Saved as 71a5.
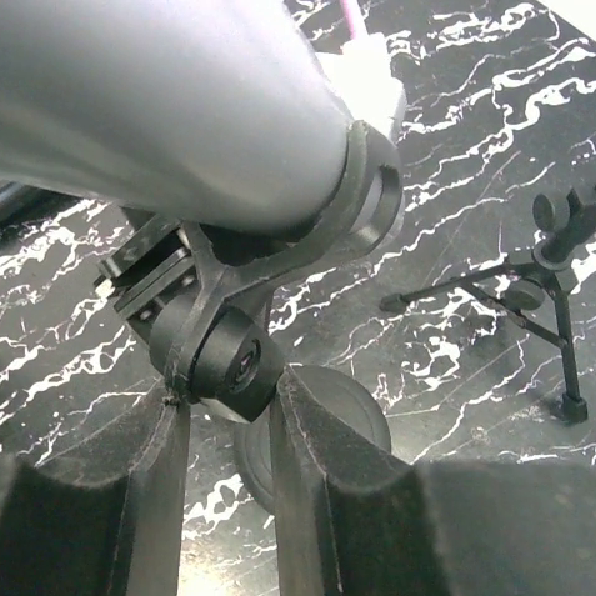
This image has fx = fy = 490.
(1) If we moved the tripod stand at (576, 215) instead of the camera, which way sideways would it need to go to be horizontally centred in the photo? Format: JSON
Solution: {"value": "left"}
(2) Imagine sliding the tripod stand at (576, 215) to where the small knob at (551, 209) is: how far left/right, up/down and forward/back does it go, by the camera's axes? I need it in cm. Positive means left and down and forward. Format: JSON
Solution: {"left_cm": 1.4, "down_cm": -0.3, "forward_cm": -0.2}
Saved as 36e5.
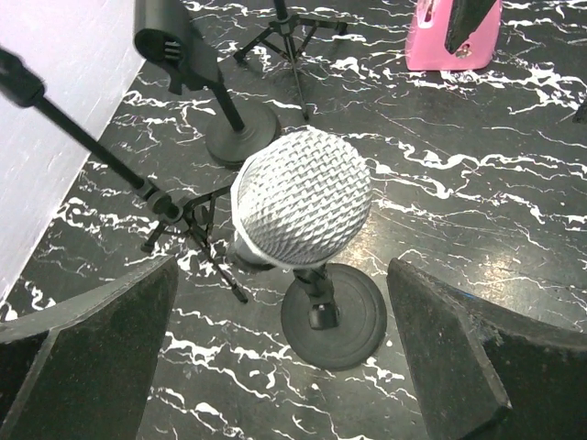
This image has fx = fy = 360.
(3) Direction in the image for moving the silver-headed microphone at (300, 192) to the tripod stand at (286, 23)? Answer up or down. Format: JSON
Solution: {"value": "up"}
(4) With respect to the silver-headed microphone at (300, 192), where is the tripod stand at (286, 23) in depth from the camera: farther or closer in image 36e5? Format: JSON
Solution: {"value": "farther"}
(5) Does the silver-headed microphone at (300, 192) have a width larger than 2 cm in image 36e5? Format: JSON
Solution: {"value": true}
